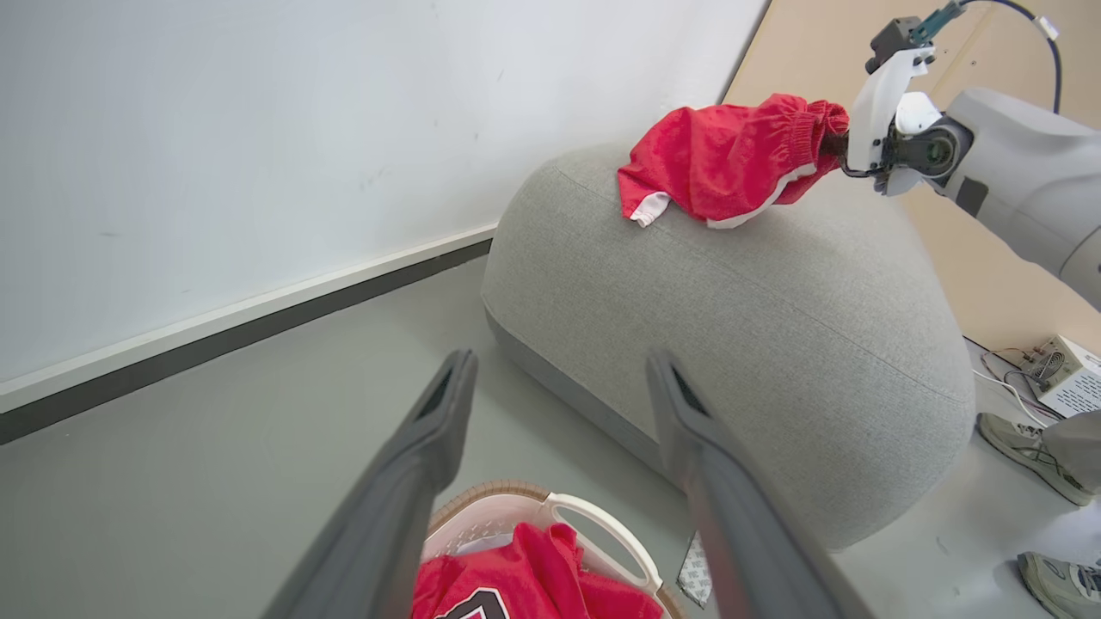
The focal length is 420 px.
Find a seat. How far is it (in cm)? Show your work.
Pixel: (731, 344)
Endpoints: (505, 213), (971, 420)
Apparent span = √((971 - 505)² + (420 - 213)²) = 510 px
True span ≈ 53.5 cm
Depth = focal length × true span / apparent span = 420 × 53.5 / 510 = 44.1 cm
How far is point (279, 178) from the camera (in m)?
0.475
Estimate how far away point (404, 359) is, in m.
0.635
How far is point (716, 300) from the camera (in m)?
0.421
